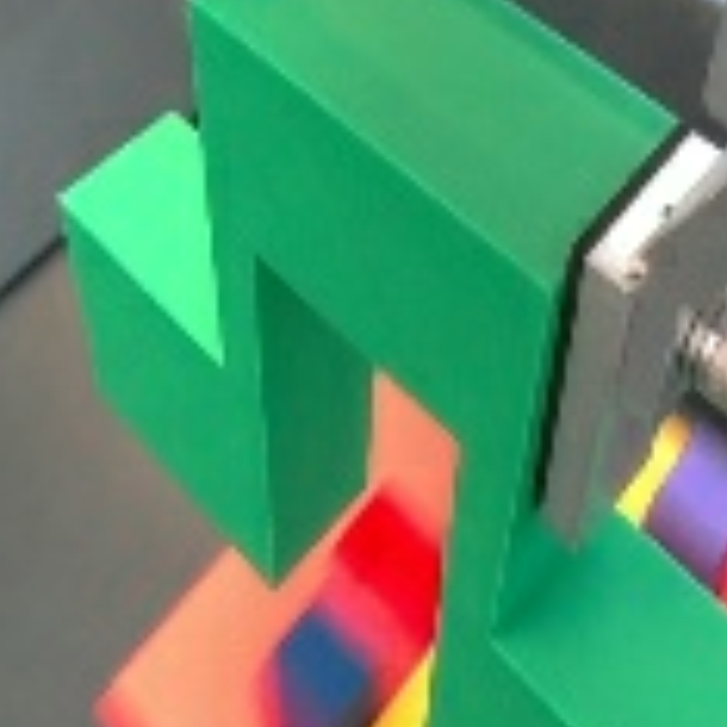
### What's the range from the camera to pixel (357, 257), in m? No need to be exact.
0.13

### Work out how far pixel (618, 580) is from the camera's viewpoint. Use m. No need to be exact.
0.15

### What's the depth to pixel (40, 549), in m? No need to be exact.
0.47

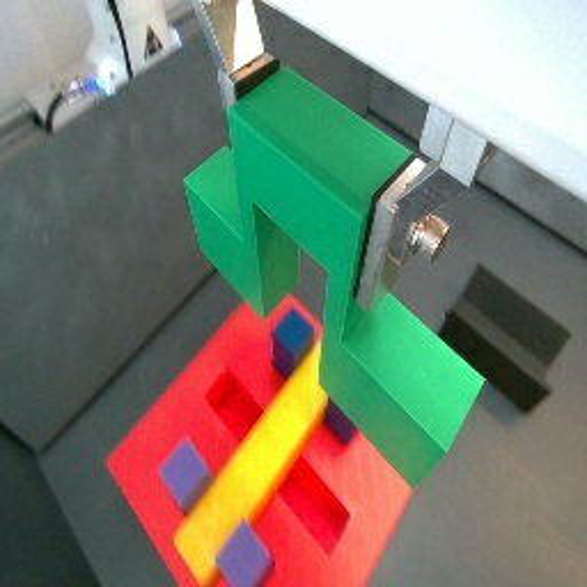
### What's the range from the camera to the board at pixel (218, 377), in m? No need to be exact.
0.38

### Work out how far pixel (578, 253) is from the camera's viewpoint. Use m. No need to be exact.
0.52

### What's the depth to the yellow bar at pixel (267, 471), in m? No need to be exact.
0.31

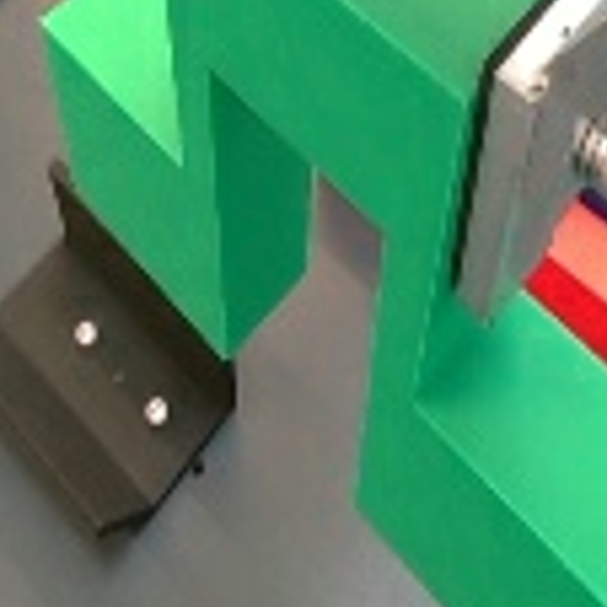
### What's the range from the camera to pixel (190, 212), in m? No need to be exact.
0.18

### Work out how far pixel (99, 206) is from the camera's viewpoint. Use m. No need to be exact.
0.22

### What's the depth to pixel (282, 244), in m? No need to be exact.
0.20

